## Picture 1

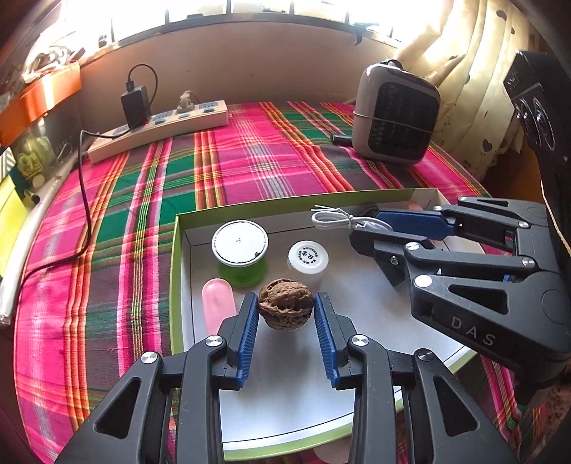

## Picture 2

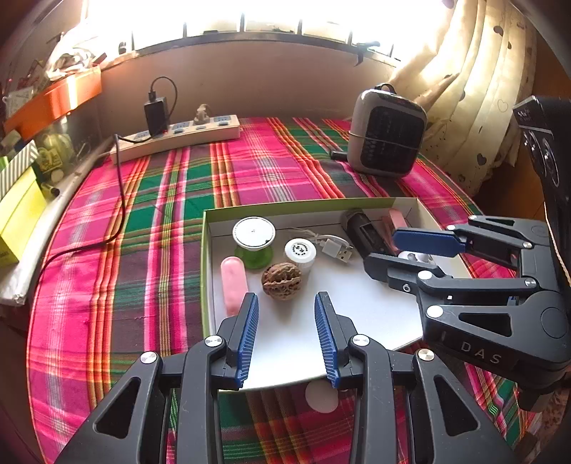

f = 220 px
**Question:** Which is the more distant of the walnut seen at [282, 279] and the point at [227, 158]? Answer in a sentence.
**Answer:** As for the walnut seen at [282, 279] and the point at [227, 158], the farther away is the point at [227, 158].

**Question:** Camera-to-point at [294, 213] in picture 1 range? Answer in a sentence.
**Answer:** The camera is separated from the point at [294, 213] in picture 1 by 6.4 in.

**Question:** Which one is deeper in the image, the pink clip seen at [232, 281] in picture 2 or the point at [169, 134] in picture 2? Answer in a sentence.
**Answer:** As for the point at [169, 134] in picture 2 and the pink clip seen at [232, 281] in picture 2, the farther away is the point at [169, 134] in picture 2.

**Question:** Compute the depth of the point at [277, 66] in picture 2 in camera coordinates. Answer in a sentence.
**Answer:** The point at [277, 66] in picture 2 has a depth from the camera of 16.1 in.

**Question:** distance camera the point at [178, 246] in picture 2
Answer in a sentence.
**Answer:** By my estimate, the point at [178, 246] in picture 2 is 7.8 in from the camera.

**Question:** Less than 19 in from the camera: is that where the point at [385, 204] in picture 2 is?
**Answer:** Yes

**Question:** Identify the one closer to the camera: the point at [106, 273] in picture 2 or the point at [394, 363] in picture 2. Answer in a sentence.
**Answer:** Of the two, the point at [106, 273] in picture 2 and the point at [394, 363] in picture 2, the one nearest the camera is the point at [394, 363] in picture 2.

